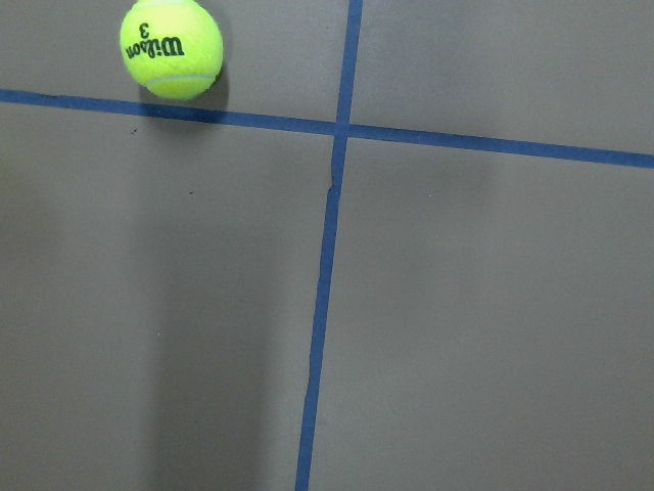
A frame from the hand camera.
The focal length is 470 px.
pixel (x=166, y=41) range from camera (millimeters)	299
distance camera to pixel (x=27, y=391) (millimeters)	371
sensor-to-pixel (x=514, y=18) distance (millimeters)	353
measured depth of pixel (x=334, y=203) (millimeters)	360
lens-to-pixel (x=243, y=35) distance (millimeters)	360
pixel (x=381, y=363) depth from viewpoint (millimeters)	361
